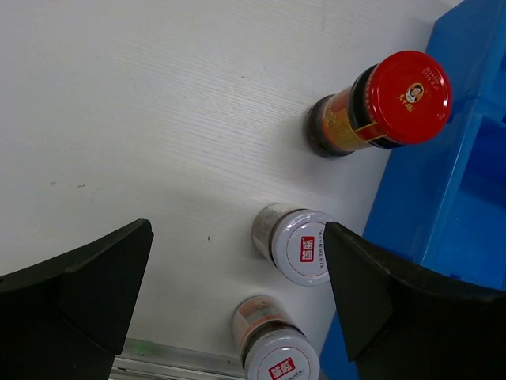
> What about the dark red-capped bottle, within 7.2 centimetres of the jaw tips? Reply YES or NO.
NO
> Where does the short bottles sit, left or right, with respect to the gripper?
Right
